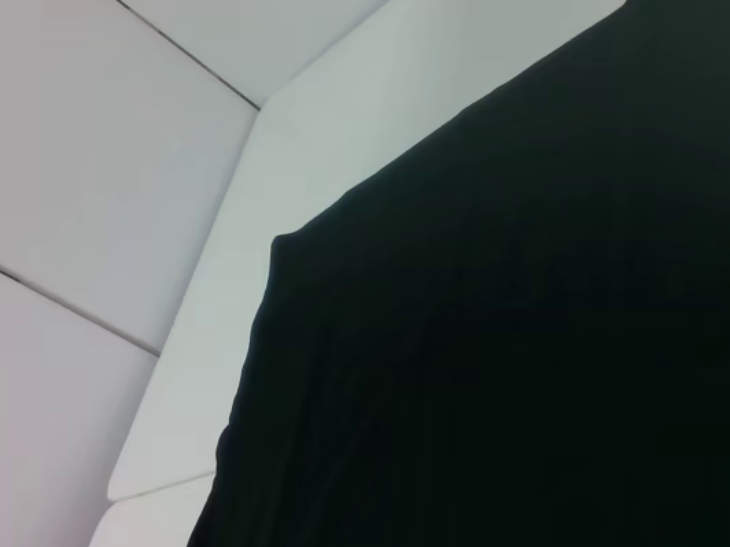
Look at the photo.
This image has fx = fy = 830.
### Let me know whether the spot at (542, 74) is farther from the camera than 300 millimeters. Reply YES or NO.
YES

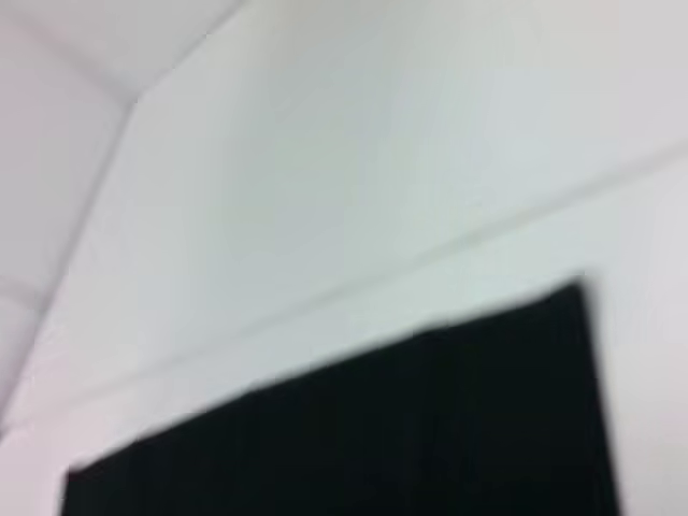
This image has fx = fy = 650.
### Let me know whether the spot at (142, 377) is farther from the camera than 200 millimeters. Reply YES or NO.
YES

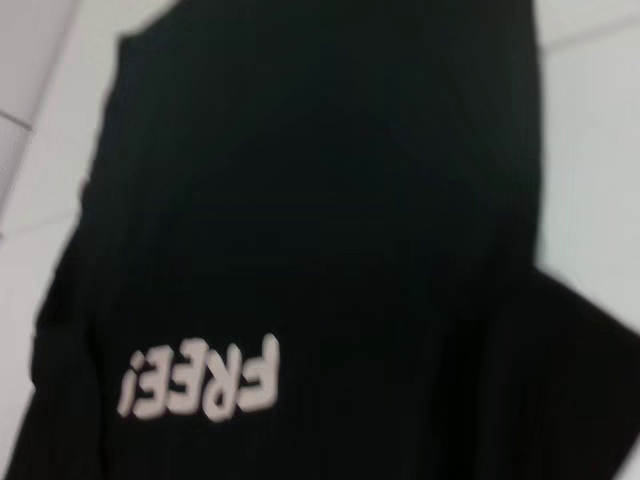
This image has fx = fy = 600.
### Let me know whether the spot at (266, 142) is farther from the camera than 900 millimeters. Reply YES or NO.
NO

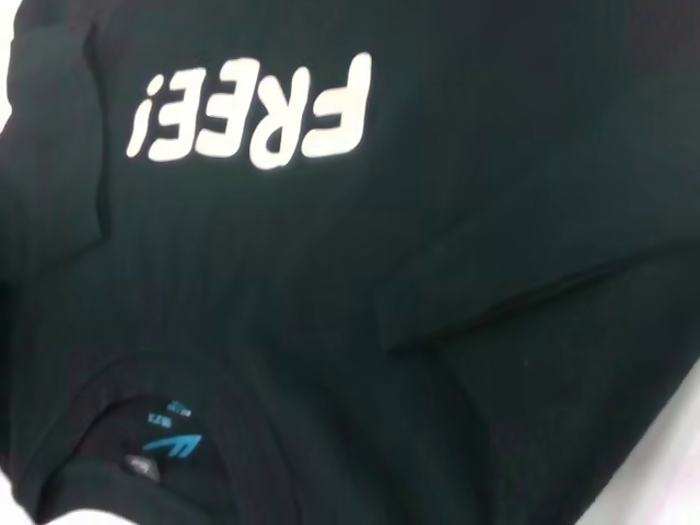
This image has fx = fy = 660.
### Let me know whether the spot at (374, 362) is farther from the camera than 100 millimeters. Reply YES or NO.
YES

